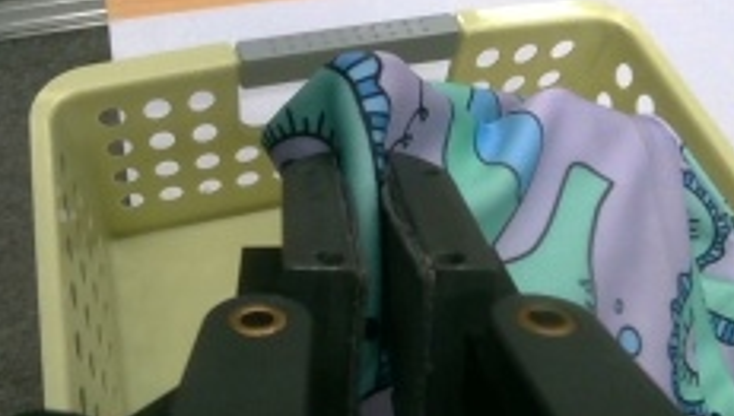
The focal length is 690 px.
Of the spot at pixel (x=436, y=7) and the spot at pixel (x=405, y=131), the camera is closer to the spot at pixel (x=405, y=131).
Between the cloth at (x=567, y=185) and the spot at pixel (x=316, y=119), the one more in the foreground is the spot at pixel (x=316, y=119).
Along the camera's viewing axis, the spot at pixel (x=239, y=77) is 227 millimetres out.
